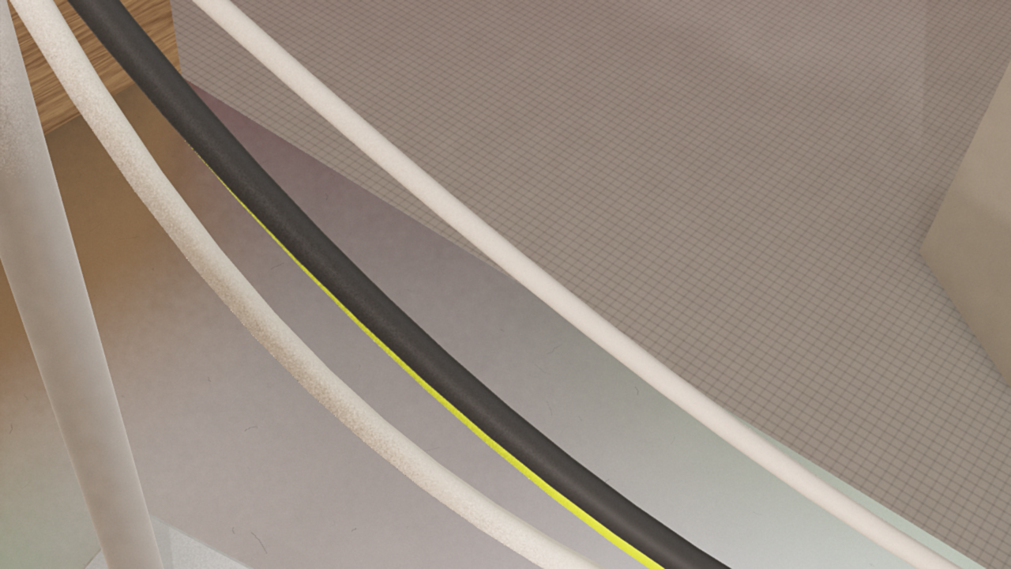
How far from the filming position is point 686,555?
0.258 meters

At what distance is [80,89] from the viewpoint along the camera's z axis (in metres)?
0.247

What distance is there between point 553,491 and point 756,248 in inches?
62.72

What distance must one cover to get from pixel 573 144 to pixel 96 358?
1.644m

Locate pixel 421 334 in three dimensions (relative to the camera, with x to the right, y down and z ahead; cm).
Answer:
(-1.8, 1.1, 25.4)

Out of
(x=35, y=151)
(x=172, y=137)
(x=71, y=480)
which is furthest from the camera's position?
(x=172, y=137)

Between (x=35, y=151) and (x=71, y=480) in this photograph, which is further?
(x=71, y=480)

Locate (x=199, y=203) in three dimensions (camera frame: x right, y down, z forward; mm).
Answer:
(-174, -46, 663)

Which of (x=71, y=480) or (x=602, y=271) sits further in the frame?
(x=602, y=271)

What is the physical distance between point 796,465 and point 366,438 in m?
0.108

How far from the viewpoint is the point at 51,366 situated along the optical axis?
1.078 feet

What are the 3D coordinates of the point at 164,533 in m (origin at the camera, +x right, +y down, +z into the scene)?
(-0.147, 0.107, 0.504)

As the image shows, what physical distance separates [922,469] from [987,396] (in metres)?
0.180

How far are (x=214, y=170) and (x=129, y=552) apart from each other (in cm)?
21.2

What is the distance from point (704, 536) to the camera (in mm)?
541

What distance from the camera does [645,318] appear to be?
169.2cm

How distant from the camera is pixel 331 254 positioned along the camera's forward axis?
248 millimetres

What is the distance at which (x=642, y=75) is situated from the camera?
6.846 ft

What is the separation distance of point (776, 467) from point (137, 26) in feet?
0.499

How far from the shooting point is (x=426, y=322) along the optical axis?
2.021 ft

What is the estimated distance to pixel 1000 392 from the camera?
1649 mm

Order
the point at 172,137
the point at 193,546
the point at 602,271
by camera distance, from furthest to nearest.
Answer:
the point at 602,271, the point at 172,137, the point at 193,546
